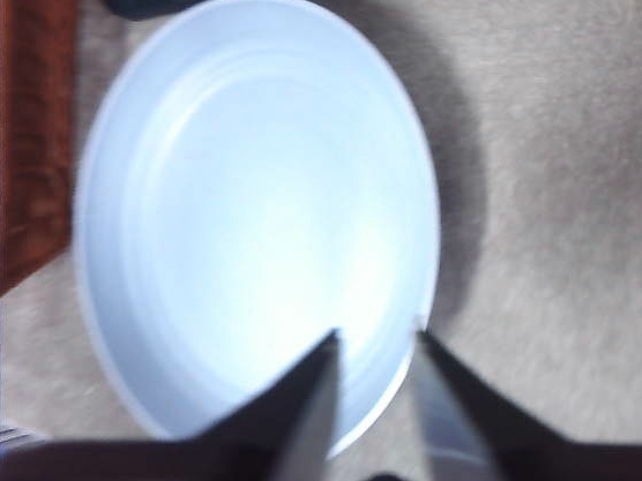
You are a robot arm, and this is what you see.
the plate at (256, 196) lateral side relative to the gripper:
left
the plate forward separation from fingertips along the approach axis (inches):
5.1
